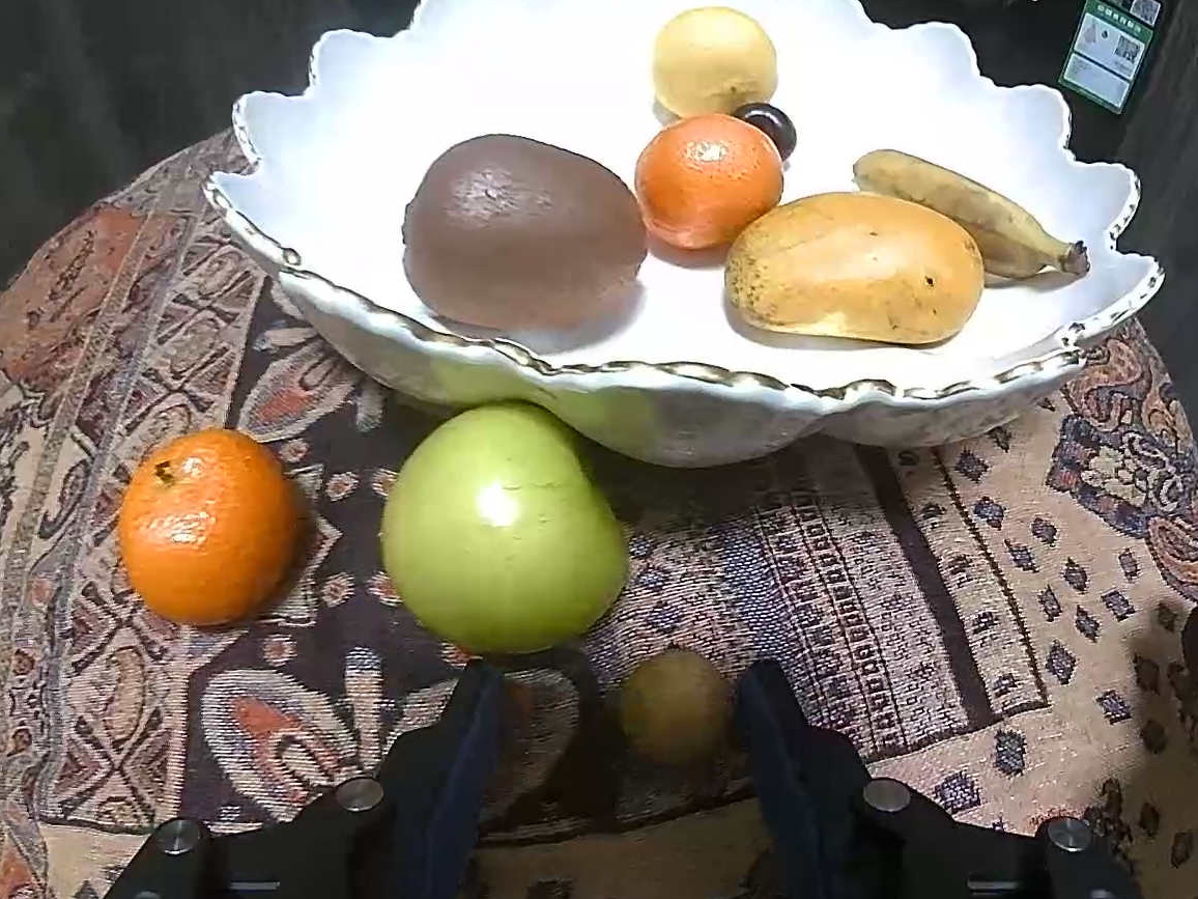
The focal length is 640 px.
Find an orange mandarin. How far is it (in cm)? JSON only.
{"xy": [205, 525], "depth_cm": 11.5}
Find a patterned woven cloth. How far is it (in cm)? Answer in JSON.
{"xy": [889, 556], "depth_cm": 14.6}
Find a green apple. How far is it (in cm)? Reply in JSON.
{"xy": [503, 528], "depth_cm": 10.6}
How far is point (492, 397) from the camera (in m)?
0.11
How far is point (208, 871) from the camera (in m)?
0.06
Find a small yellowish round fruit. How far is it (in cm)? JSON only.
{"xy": [674, 705], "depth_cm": 11.2}
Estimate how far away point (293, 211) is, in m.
0.14
